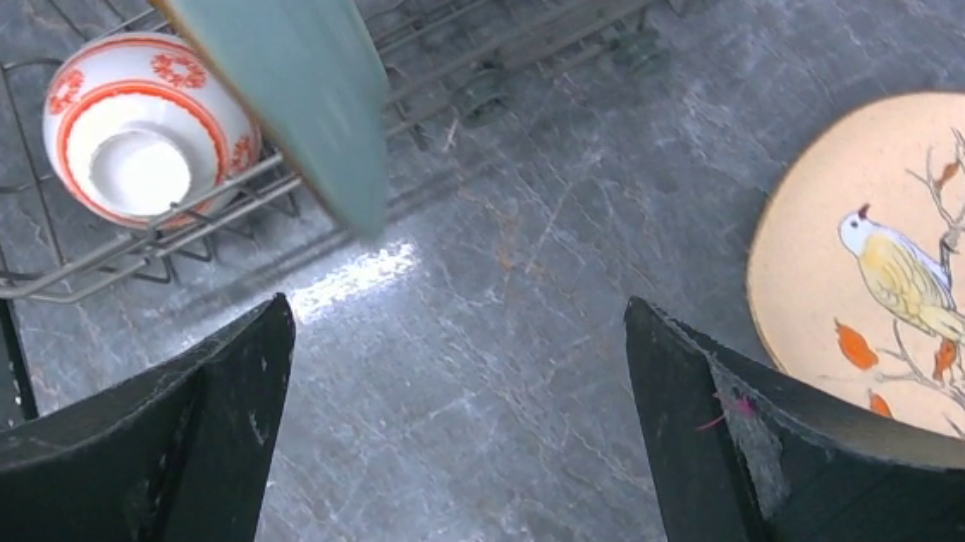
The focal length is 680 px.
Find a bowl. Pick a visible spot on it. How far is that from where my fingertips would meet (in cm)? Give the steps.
Where the fingertips would meet: pixel (457, 319), depth ≈ 14.9 cm
Bowl: pixel (143, 129), depth ≈ 32.5 cm
Forward = object depth − fingertip depth = 32.5 − 14.9 = 17.6 cm
Right of the fingertips ≈ -15.5 cm
Down from the fingertips ≈ -6.7 cm
Distance = √(forward² + right² + down²) = √(17.6² + (-15.5)² + (-6.7)²) = 24.4 cm
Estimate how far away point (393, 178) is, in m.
0.410
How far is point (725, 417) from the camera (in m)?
0.094
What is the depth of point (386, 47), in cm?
43.0
